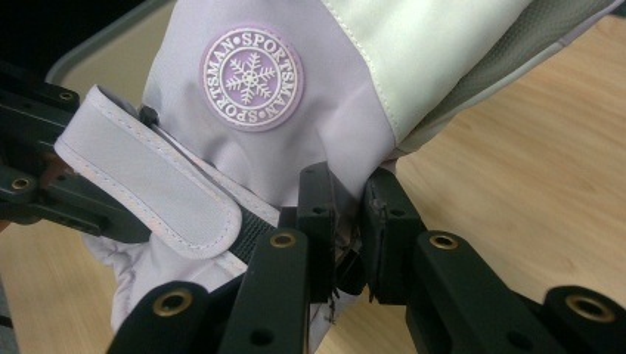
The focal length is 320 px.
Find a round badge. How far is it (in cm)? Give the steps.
Position in the image: (251, 80)
Opposite edges: (214, 42), (287, 115)
Apparent span = √((287 - 214)² + (115 - 42)²) = 103 px
Physical span ≈ 2.8 cm
Distance = focal length · physical span / apparent span = 320 · 2.8 / 103 = 8.7 cm
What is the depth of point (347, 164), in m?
0.10
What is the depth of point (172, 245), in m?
0.10
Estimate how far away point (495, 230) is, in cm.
23.7
